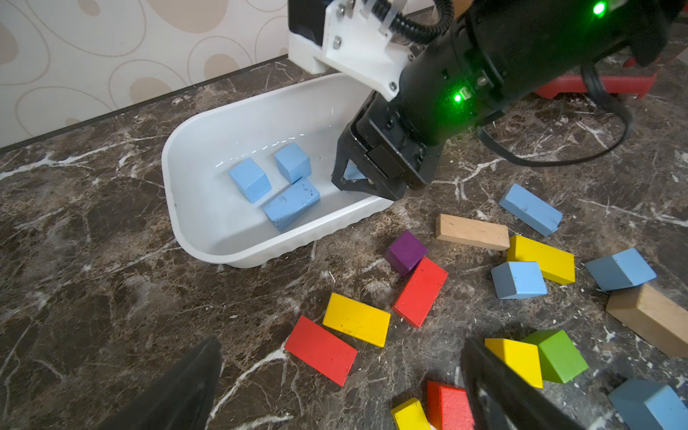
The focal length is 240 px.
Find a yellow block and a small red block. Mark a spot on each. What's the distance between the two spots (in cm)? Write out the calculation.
Yellow block: pixel (354, 318), depth ~ 22.5 cm
Small red block: pixel (323, 351), depth ~ 21.3 cm
Gap in the image plane ~ 3.6 cm
Depth gap = 22.5 - 21.3 = 1.2 cm
Straight-line distance = sqrt(gap in the image plane**2 + depth gap**2) = sqrt(3.6**2 + 1.2**2) = 3.8 cm
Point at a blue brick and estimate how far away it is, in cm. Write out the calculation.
Position in the image: (529, 208)
Opposite edges: (523, 221), (539, 198)
Size in pixels = sqrt((539 - 523)**2 + (221 - 198)**2) = 28 px
Real size ~ 3.2 cm
Distance = focal length * real size / size in pixels = 240 * 3.2 / 28 = 27.4 cm
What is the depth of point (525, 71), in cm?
11.7
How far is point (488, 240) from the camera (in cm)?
26.2
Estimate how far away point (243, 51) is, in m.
0.40
